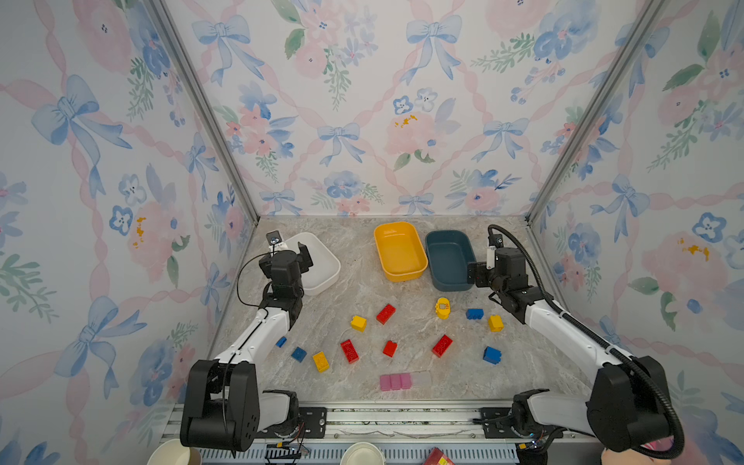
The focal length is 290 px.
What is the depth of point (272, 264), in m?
0.643
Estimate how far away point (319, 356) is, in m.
0.849
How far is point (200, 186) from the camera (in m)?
0.908
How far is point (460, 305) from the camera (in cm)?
97.7
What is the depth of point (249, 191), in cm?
116.4
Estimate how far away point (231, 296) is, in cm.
105.1
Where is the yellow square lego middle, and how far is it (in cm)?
(358, 323), 90.9 cm
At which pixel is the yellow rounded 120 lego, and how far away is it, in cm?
(443, 304), 94.5 cm
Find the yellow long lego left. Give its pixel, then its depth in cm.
(320, 357), 84.8 cm
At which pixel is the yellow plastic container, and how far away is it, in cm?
(400, 249), 116.7 cm
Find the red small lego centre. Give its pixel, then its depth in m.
(390, 347), 0.881 m
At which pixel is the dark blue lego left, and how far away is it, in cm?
(299, 354), 85.8 cm
